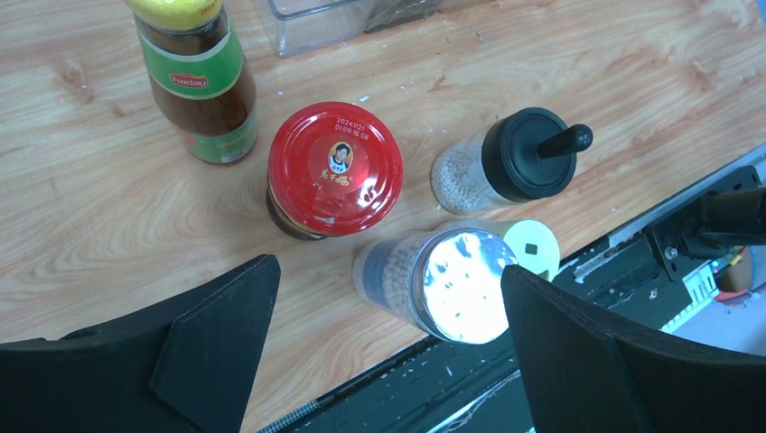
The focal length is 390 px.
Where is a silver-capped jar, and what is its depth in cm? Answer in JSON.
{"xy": [426, 274], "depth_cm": 18.3}
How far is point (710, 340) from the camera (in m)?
0.445
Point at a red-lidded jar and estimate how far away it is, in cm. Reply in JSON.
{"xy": [336, 169], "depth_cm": 18.6}
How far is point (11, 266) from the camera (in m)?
0.253
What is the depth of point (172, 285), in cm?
28.1
